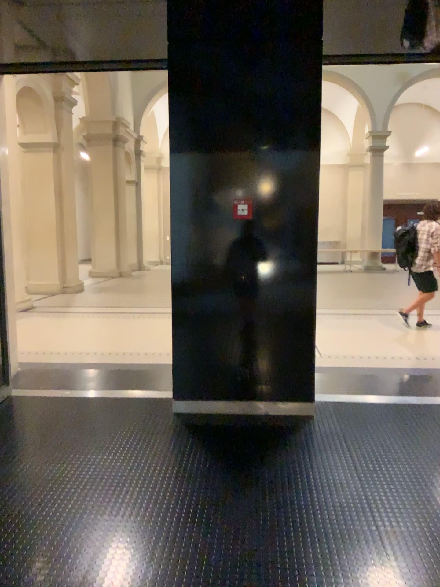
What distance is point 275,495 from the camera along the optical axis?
2.55 metres

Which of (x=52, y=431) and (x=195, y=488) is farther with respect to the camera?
(x=52, y=431)

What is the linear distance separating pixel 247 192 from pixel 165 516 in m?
2.06

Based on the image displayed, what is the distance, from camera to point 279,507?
2.45 m

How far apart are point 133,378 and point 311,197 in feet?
7.79

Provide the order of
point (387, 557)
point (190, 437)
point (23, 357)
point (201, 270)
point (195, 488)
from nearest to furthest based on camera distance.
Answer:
1. point (387, 557)
2. point (195, 488)
3. point (190, 437)
4. point (201, 270)
5. point (23, 357)

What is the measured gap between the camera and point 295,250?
3.37 metres

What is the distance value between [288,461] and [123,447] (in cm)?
102

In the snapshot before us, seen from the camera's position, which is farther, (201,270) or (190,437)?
(201,270)

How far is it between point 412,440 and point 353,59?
106 inches

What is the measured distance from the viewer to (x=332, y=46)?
141 inches

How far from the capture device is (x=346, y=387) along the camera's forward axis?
163 inches

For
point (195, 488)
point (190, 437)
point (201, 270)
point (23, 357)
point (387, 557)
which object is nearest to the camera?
point (387, 557)

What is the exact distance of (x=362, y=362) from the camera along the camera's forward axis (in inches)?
185

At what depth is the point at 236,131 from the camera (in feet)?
10.8

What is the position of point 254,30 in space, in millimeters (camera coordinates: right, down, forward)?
(221, -1728, 3238)

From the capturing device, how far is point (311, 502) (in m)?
2.48

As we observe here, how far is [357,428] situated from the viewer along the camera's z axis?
330 cm

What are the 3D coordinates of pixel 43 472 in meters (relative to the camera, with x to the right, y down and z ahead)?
(-1.00, 1.02, 2.77)

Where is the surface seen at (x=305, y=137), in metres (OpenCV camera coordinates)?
(0.56, -1.03, 3.28)

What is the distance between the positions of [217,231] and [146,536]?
1947mm

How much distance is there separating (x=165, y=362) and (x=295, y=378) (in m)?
1.62

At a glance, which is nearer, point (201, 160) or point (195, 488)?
point (195, 488)
